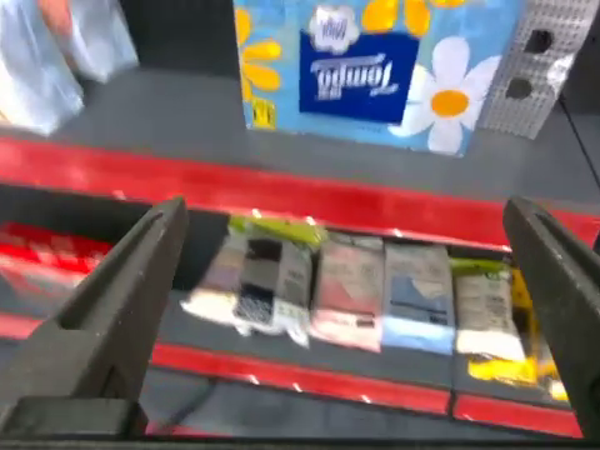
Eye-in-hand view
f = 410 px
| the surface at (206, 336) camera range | 26.3 inches |
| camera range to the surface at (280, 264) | 26.7 inches |
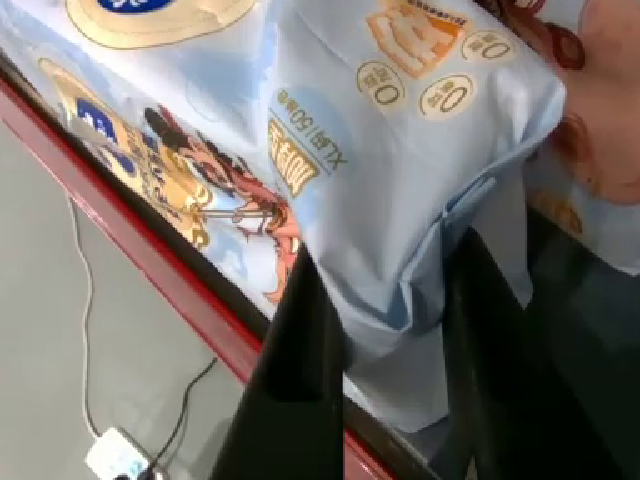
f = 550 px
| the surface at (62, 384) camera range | 50.3 inches |
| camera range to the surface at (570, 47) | 4.8 inches |
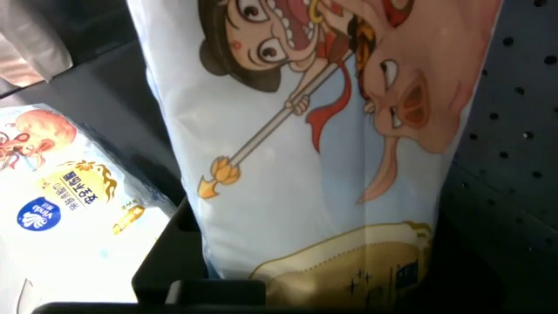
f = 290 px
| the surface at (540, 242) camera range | 9.8 inches |
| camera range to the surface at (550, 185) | 8.7 inches |
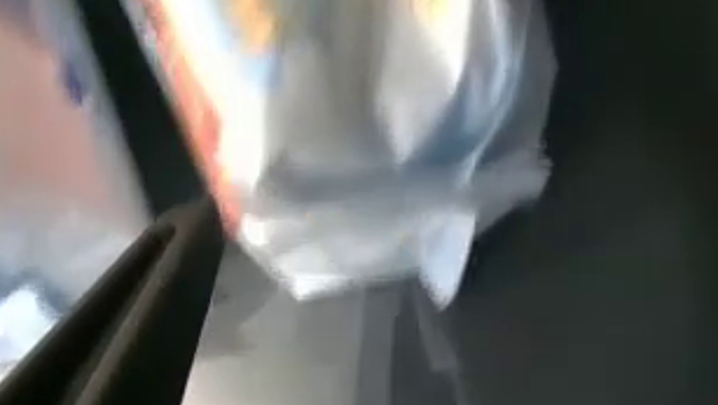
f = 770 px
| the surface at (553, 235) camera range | 9.0 inches |
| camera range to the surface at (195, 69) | 5.2 inches |
